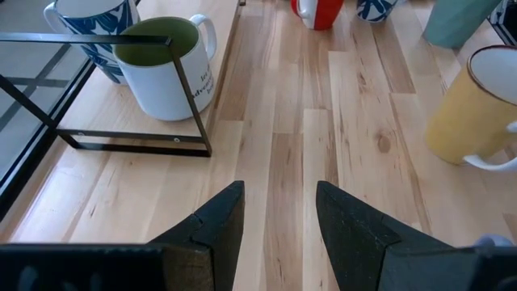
Relative to where the gripper currently aims, the black frame rail at (14, 37) lies 8.5 inches to the left and 2.7 inches up.
To bring the fingertips to the blue-patterned mug at (74, 16), the gripper must move 8.8 inches to the left, 3.8 inches up and 9.1 inches forward.
In the gripper's forward direction, the gap from the tips to the yellow mug at (471, 130) measures 7.0 inches.
From the hand's current position, the yellow mug at (471, 130) is to the right.
Counting only the direction the gripper points, the black frame rail at (14, 37) is ahead of the jaw tips by 5.5 inches.
